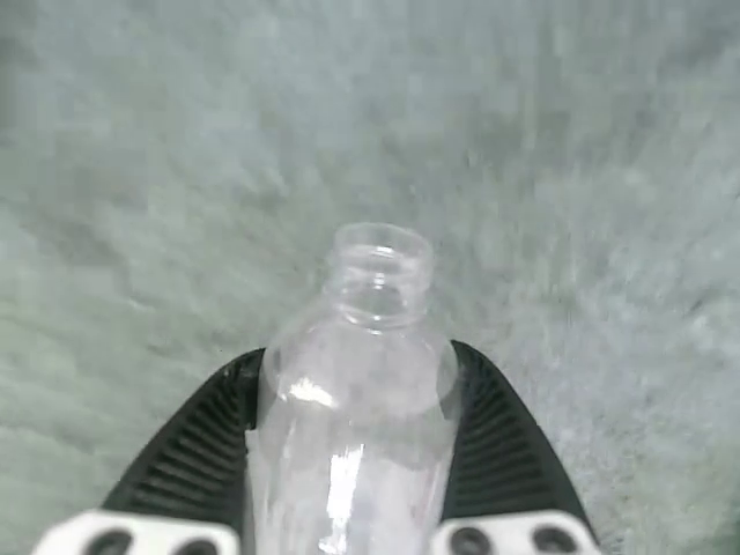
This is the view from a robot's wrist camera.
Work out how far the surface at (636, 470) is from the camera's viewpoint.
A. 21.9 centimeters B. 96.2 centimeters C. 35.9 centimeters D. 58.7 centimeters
A.
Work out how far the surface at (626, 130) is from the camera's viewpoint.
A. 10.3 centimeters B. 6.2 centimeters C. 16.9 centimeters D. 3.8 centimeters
C.
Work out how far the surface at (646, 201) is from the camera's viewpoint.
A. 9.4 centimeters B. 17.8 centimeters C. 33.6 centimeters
B.
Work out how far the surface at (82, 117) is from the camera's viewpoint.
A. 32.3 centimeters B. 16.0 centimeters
B.
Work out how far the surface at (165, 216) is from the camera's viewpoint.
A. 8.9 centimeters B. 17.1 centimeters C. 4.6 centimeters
B.
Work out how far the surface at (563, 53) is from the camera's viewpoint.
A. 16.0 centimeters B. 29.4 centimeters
A.
